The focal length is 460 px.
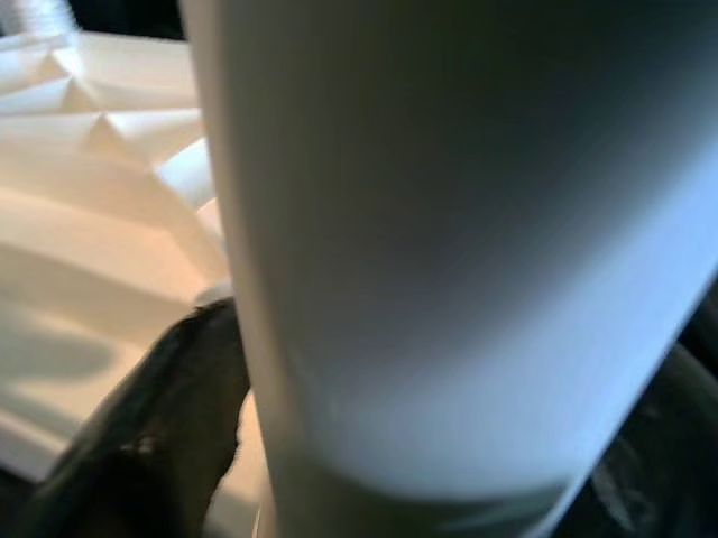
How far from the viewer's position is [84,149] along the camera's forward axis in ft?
0.703

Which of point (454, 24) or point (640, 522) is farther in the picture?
point (640, 522)

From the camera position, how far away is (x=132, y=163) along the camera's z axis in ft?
0.706

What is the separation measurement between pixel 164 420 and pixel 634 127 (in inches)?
2.35

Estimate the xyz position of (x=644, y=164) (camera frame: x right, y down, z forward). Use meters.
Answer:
(0.024, -0.008, 0.037)

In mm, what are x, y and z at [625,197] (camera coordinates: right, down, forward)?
(23, -6, 38)

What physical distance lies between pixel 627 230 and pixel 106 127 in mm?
251

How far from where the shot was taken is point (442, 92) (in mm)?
34

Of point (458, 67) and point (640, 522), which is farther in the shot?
point (640, 522)

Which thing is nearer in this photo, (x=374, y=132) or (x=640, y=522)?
(x=374, y=132)

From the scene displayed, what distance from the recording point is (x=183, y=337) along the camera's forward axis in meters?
0.065

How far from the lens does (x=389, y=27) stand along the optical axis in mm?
34

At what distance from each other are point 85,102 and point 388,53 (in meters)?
0.298

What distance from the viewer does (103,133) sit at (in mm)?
225

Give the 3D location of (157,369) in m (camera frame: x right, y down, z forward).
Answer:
(-0.027, 0.014, 0.060)

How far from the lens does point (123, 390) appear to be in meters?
0.060

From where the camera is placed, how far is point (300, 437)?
0.058 meters

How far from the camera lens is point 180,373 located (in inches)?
2.41

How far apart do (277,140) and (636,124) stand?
3.0cm

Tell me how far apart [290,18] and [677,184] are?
0.116 ft

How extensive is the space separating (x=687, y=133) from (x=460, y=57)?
0.020 meters
